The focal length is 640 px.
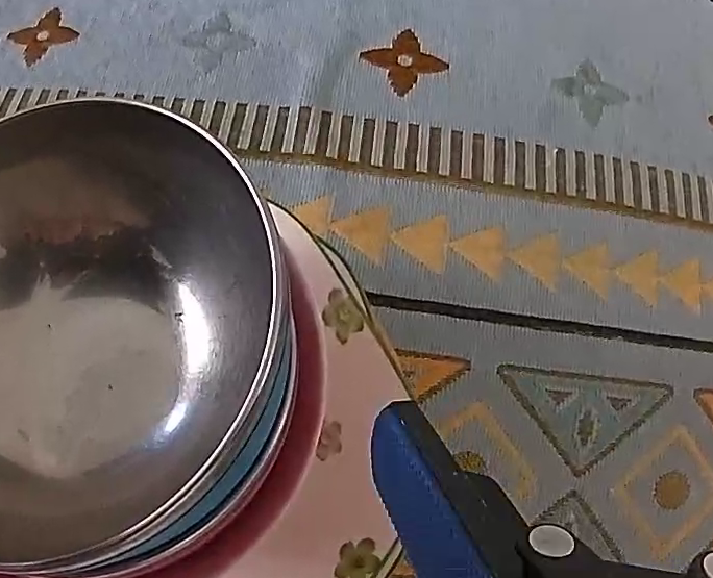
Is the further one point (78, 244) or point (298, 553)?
point (298, 553)

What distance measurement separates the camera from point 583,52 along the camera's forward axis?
305mm

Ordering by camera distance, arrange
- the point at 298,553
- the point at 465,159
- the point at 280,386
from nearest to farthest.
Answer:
the point at 280,386 → the point at 298,553 → the point at 465,159

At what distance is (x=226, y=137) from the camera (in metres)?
0.275

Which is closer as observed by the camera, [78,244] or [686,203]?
[78,244]

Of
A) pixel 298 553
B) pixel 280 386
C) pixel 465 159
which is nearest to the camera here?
pixel 280 386

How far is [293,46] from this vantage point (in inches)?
11.59

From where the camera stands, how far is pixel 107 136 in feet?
0.468

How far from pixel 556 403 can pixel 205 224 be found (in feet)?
0.546

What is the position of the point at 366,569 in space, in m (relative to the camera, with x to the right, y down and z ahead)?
(0.007, 0.082, 0.179)

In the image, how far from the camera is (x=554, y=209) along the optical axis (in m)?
0.273

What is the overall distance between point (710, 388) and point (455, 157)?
156 mm

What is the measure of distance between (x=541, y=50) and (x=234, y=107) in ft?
0.520

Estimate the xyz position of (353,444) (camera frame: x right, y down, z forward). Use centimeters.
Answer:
(0.1, 4.8, 19.7)

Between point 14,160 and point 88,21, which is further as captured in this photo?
point 88,21

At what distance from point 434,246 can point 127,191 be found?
146 mm

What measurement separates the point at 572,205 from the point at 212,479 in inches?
8.25

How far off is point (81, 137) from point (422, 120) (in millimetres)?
176

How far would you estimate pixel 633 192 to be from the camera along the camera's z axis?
28.0 cm

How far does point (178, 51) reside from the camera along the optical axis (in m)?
0.290

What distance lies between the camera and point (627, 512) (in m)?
0.234

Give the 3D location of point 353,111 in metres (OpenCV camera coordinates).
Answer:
(0.001, -0.079, 0.284)

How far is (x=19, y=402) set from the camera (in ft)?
0.461
